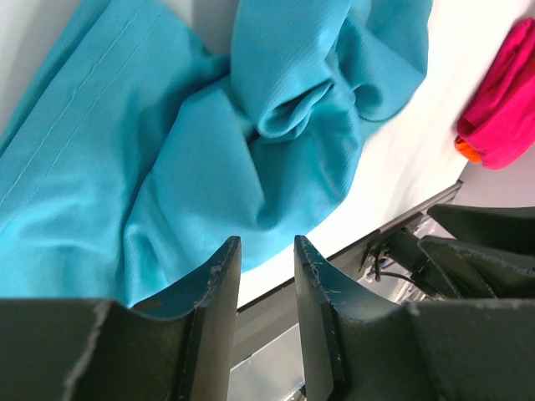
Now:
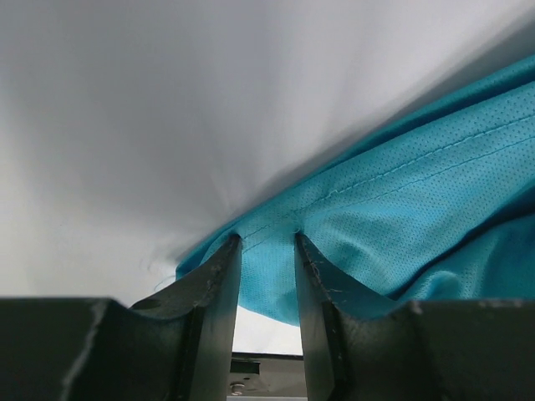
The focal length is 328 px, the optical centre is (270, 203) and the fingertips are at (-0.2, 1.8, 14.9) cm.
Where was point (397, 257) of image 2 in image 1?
[96, 237]
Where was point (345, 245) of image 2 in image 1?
[57, 248]
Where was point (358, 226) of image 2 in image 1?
[46, 229]
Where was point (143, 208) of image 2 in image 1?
out of view
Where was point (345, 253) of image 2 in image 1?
[63, 253]
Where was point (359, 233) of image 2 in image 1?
[52, 232]
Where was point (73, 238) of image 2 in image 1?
out of view
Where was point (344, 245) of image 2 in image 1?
[56, 248]
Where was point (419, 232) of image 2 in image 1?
[92, 212]
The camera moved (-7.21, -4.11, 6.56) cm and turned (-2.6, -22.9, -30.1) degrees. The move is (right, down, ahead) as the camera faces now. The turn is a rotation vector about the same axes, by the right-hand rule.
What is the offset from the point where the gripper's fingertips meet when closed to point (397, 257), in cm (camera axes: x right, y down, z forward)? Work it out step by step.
In image 1: (96, 237)
Lens distortion: small
With the camera's turn undone = (96, 237) rotated by (2.6, 22.9, 30.1) degrees = (245, 170)
Disparity in x = 245 - 397 = -152 px
Pixels from centre = 245 - 270 = -25 px
Depth = (focal length · move right - pixels from centre · move ahead) / disparity = (328 · (-7.21) - (-25) · 6.56) / (-152) = (-2364.88 - (-164)) / (-152) = -2200.88 / (-152) = 14.5 cm
Right of the camera = (x - centre x) · depth / focal length = (397 - 270) · 14.5 / 328 = 5.6 cm
Down from the camera = (y - centre y) · depth / focal length = (257 - 203) · 14.5 / 328 = 2.4 cm
Offset = (right, down, depth) - fingertips = (5.6, 2.4, 14.5) - (-0.2, 1.8, 14.9) = (5.8, 0.6, -0.4) cm
Is that point where the fingertips would close? no
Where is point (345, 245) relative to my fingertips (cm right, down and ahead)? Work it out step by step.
In image 1: (57, 248)
Lens distortion: small
With the camera's turn undone = (57, 248) rotated by (2.6, 22.9, 30.1) degrees = (215, 163)
Disparity in x = 215 - 345 = -130 px
Pixels from centre = 215 - 270 = -55 px
Depth = (focal length · move right - pixels from centre · move ahead) / disparity = (328 · (-7.21) - (-55) · 6.56) / (-130) = (-2364.88 - (-360.8)) / (-130) = -2004.08 / (-130) = 15.4 cm
Right of the camera = (x - centre x) · depth / focal length = (345 - 270) · 15.4 / 328 = 3.5 cm
Down from the camera = (y - centre y) · depth / focal length = (245 - 203) · 15.4 / 328 = 2.0 cm
Offset = (right, down, depth) - fingertips = (3.5, 2.0, 15.4) - (-0.2, 1.8, 14.9) = (3.7, 0.2, 0.5) cm
Is that point where the fingertips would close? maybe
